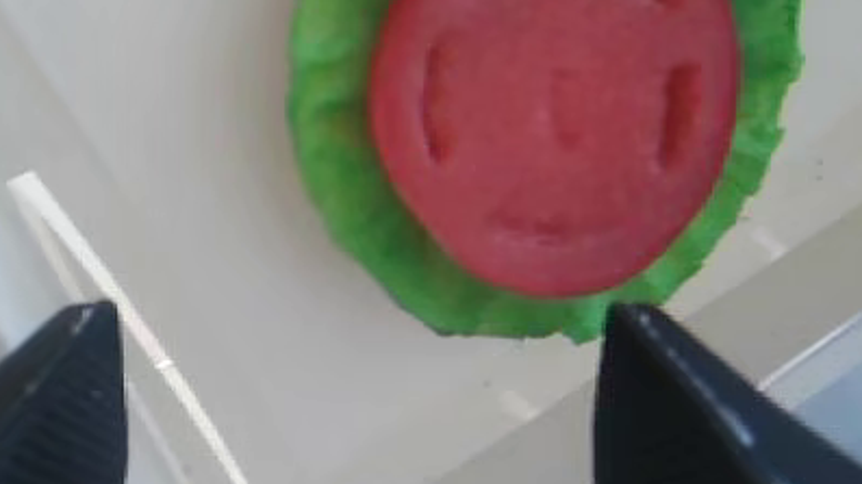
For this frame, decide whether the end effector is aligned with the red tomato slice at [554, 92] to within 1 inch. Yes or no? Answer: No
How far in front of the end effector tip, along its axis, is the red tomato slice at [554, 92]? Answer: The axial distance from the jaws to the red tomato slice at [554, 92] is 0.085 metres.
